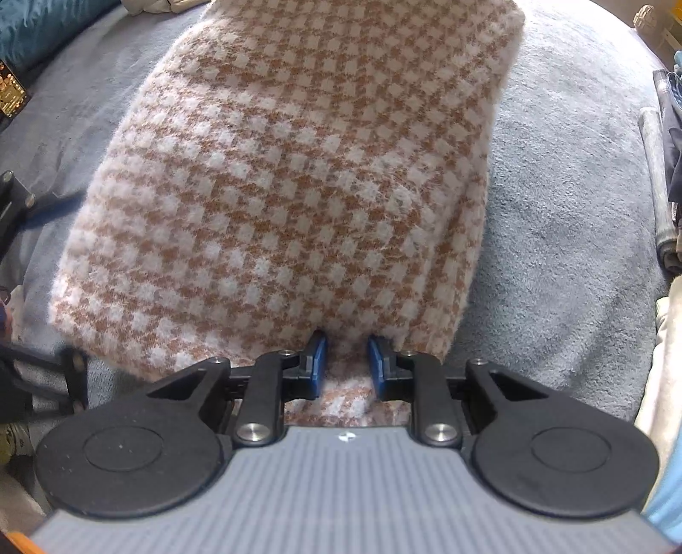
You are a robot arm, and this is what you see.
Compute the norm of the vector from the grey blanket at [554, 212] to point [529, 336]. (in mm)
124 millimeters
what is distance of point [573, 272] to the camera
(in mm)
230 millimeters
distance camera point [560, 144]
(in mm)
283 millimeters
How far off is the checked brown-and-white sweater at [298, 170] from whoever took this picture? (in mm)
138 millimeters
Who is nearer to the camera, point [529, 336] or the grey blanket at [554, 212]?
point [529, 336]
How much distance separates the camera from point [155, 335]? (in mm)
131 millimeters
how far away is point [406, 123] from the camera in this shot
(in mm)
143 millimeters
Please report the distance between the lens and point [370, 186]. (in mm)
141 millimeters
